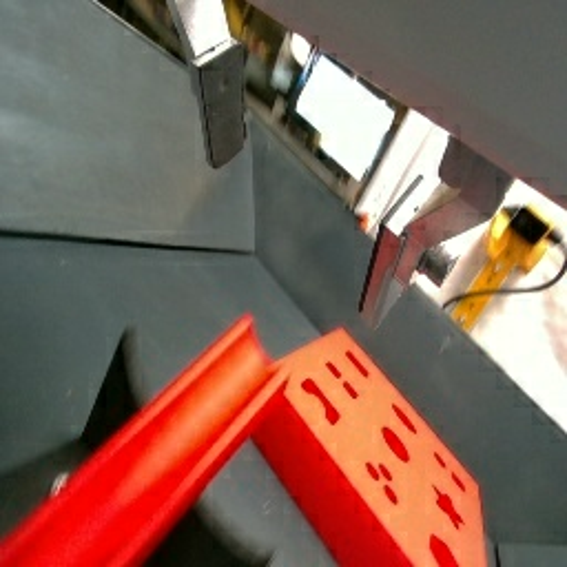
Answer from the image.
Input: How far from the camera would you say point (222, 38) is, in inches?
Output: 5
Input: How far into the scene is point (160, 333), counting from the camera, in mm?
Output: 336
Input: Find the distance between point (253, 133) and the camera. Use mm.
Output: 663
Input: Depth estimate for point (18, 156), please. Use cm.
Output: 30
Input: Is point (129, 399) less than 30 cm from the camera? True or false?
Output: True.
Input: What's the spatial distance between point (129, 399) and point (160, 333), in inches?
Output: 6
